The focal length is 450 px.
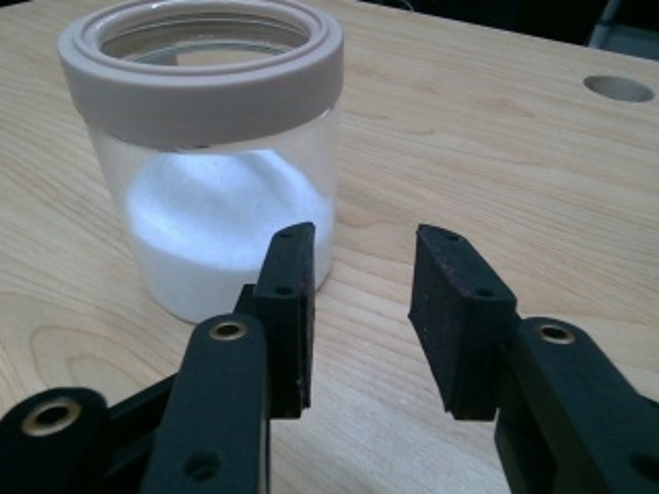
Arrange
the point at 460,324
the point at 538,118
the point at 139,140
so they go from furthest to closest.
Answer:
the point at 538,118 → the point at 139,140 → the point at 460,324

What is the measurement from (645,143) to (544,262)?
15.0 centimetres

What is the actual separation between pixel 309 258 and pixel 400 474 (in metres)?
0.075

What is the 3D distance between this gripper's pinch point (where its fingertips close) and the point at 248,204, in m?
0.043

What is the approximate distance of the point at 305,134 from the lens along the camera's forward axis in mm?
129

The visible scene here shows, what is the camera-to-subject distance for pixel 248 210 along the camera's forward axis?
0.134 meters

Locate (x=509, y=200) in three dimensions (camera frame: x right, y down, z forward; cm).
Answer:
(9.2, -2.4, 22.8)

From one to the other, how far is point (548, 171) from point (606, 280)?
0.084 meters

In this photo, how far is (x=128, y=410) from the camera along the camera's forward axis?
6.4 centimetres

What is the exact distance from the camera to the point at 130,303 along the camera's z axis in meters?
0.171

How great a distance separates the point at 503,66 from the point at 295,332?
0.362m

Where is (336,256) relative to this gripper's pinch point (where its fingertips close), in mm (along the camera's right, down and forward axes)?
(-6, -3, 81)

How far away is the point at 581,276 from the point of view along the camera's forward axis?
189 mm

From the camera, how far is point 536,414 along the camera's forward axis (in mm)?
62

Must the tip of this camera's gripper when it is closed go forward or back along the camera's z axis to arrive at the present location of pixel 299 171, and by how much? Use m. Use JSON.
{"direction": "forward", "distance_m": 0.025}

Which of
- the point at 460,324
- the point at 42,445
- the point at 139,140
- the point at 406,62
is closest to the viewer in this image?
the point at 42,445

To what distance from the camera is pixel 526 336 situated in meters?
0.069

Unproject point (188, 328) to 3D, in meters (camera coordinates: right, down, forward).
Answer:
(-0.051, 0.030, 0.163)

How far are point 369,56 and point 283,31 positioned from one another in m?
0.241

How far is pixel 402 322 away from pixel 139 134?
0.110 meters

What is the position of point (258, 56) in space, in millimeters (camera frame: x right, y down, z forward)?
(-26, -69, 162)

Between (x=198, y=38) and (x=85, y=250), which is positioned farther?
(x=85, y=250)

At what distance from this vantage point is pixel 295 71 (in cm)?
11.0

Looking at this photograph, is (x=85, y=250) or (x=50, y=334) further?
(x=85, y=250)

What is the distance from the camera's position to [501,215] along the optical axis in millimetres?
219

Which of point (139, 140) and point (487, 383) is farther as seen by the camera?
point (139, 140)

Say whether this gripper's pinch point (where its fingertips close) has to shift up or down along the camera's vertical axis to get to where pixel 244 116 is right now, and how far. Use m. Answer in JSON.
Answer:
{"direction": "up", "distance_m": 0.038}
